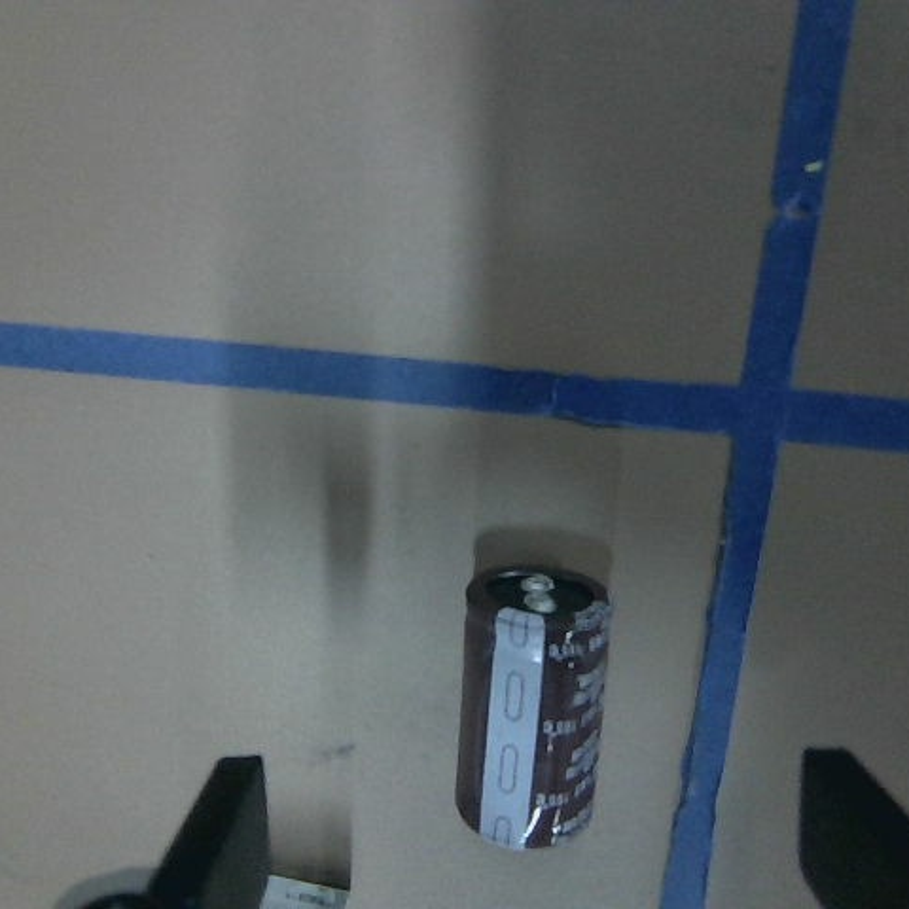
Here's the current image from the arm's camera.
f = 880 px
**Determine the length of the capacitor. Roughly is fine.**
close to 57 mm

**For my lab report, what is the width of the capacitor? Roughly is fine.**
29 mm wide.

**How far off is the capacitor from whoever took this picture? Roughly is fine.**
168 mm.

